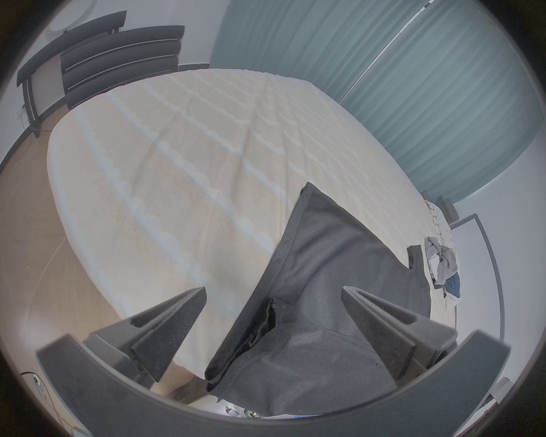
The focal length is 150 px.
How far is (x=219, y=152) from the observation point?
0.20 metres

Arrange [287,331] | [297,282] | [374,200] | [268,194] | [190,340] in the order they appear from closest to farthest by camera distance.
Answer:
[190,340] < [287,331] < [297,282] < [268,194] < [374,200]

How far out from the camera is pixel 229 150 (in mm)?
208

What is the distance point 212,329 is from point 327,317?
13.3 centimetres

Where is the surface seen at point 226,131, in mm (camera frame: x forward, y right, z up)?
(226, -78, 149)

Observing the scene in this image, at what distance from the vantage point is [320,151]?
333 millimetres

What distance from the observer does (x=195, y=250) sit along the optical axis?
135 millimetres

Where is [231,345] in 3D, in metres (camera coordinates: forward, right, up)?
(0.106, -0.037, -0.115)

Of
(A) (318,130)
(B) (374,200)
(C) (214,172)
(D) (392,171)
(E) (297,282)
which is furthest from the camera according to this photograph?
(D) (392,171)

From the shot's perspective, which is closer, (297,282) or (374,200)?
(297,282)

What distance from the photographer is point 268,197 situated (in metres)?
0.20

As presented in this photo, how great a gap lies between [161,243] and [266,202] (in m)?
0.13

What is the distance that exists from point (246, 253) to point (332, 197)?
199mm

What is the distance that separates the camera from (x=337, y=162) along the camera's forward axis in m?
0.35

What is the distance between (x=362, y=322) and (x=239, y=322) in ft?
0.36

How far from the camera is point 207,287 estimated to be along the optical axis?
12.6cm

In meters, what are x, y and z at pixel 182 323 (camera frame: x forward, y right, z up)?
(0.062, -0.048, -0.056)

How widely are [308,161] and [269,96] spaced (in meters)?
0.29

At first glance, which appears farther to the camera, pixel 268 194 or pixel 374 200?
pixel 374 200

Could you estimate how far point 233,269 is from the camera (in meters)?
0.14

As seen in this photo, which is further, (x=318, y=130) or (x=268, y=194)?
(x=318, y=130)

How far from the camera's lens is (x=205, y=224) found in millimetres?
150

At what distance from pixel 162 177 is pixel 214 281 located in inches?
5.28
